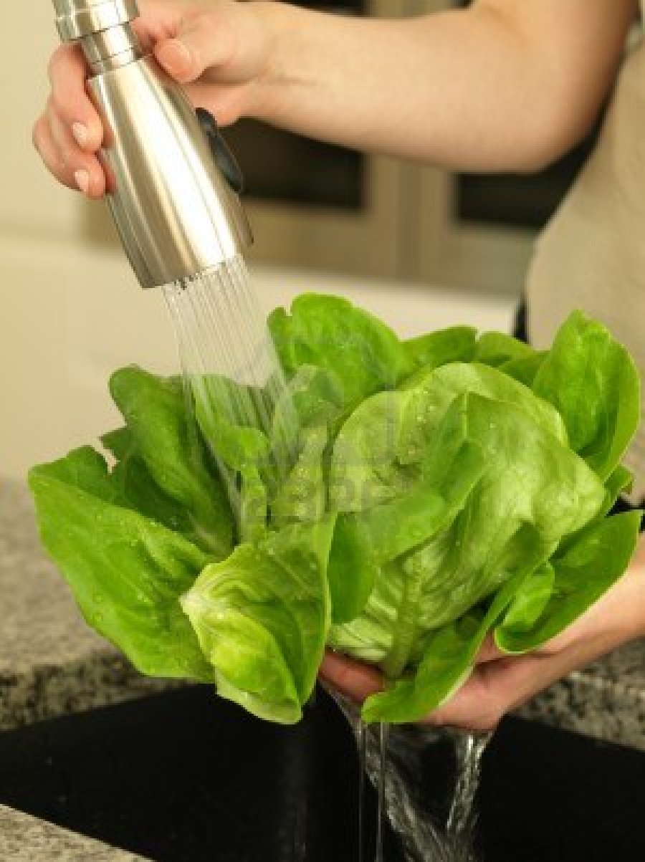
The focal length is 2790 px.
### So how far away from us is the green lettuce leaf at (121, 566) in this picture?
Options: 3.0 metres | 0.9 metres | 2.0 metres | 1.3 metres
1.3 metres

